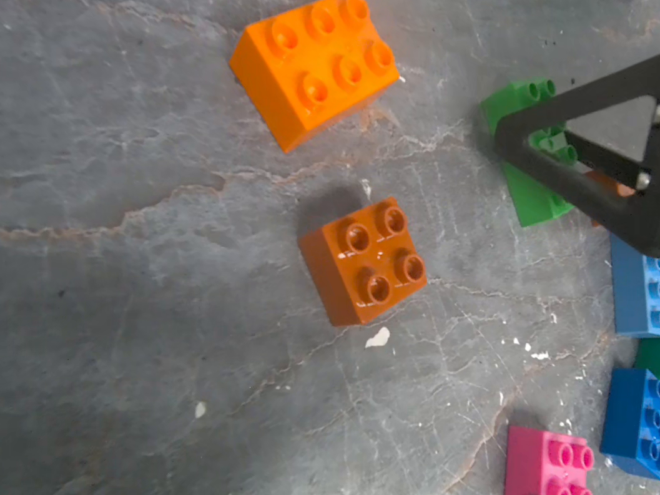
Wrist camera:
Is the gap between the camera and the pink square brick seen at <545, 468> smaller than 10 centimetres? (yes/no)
No.
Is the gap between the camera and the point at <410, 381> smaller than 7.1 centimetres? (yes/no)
No.
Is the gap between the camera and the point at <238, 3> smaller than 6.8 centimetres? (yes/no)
No.
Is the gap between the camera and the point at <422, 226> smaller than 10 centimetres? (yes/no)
No.
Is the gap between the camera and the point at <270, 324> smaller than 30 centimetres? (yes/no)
Yes.
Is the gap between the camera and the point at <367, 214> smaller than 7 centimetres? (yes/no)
No.
